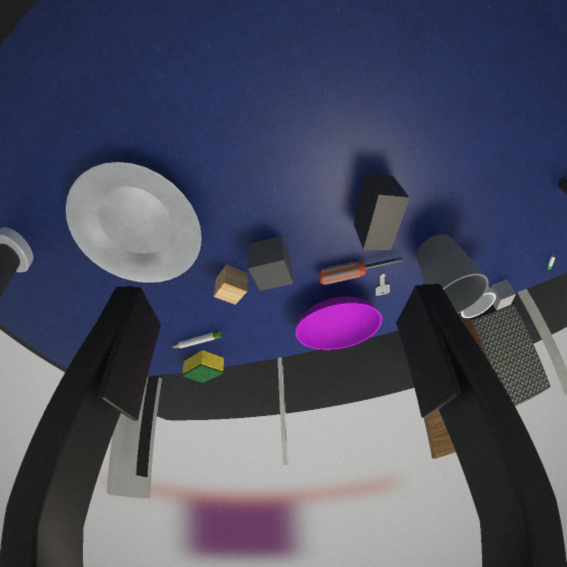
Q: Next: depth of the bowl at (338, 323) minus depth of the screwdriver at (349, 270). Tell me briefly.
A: Around 131 mm deeper.
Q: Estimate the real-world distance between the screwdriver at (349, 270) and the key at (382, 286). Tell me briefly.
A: It's about 89 mm.
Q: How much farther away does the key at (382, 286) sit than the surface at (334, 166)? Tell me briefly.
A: My estimate is 151 mm.
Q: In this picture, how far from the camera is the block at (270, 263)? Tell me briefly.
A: 311 mm from the camera.
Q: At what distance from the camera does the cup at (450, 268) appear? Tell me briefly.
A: That's 293 mm.
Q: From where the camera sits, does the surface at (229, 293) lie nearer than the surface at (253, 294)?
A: yep
